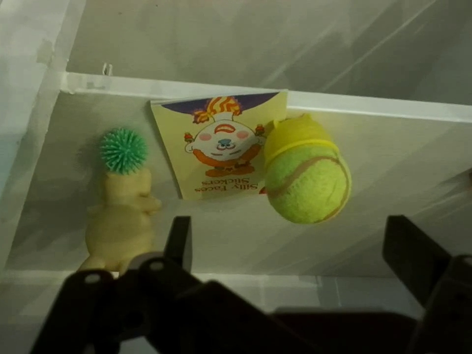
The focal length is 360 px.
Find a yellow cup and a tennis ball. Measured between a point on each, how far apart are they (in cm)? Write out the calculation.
Yellow cup: pixel (299, 135), depth ≈ 26.6 cm
Tennis ball: pixel (309, 190), depth ≈ 24.9 cm
Difference across the image ≈ 4.0 cm
Depth difference = 26.6 − 24.9 = 1.7 cm
Total distance = √(difference across the image² + depth difference²) = √(4.0² + 1.7²) = 4.3 cm
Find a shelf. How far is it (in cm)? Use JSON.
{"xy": [377, 158], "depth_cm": 34.2}
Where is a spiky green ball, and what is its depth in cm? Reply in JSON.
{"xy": [124, 150], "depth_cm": 27.8}
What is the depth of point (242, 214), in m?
0.428
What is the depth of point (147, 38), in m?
0.549
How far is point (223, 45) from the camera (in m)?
0.564
